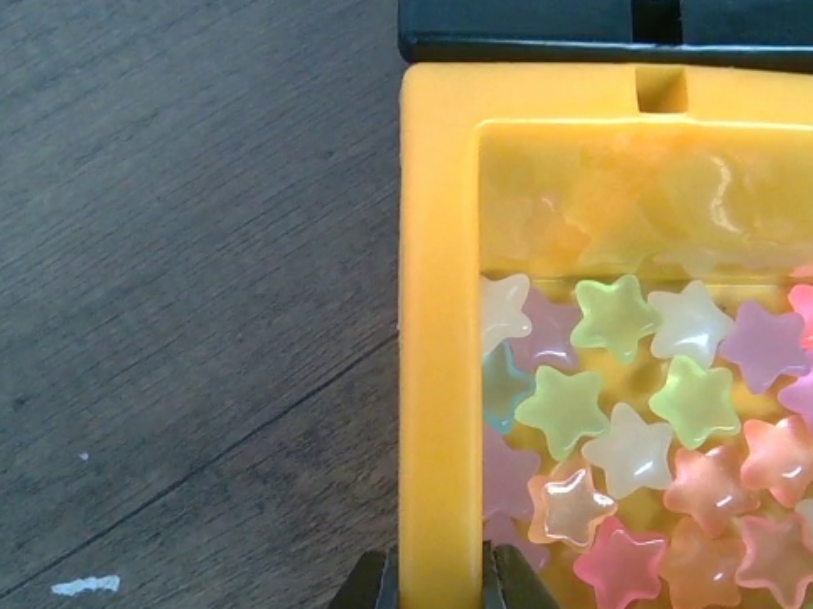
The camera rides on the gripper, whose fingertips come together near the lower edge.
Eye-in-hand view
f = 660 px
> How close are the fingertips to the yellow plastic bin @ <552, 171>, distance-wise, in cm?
6.4
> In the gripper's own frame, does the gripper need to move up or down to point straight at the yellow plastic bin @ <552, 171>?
up
